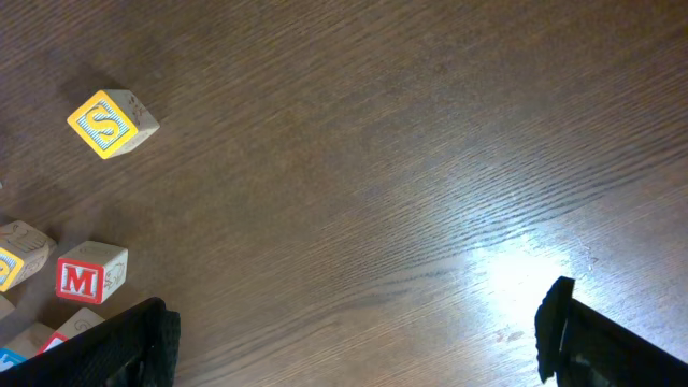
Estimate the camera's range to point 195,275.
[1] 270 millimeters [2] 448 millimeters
[1]
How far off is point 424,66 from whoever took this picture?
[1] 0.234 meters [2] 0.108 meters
[1]
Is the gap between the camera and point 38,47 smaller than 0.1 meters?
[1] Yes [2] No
[2]
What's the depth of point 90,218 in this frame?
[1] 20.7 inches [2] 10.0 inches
[2]
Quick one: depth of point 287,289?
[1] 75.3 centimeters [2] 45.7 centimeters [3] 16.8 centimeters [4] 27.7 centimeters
[4]
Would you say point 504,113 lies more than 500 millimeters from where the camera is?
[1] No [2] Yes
[1]
